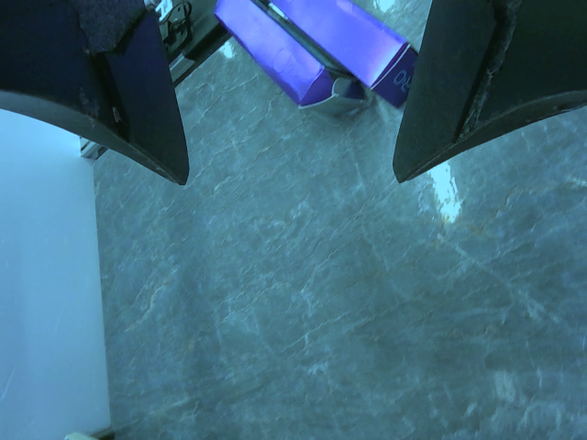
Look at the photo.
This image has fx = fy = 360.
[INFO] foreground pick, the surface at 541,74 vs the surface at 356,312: surface at 541,74
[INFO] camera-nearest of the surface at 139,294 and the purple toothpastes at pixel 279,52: purple toothpastes at pixel 279,52
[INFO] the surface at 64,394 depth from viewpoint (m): 0.595
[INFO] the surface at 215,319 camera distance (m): 0.446
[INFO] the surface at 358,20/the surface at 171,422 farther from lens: surface at 171,422
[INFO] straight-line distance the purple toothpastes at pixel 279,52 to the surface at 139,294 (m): 0.429
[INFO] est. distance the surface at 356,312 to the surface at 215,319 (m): 0.202
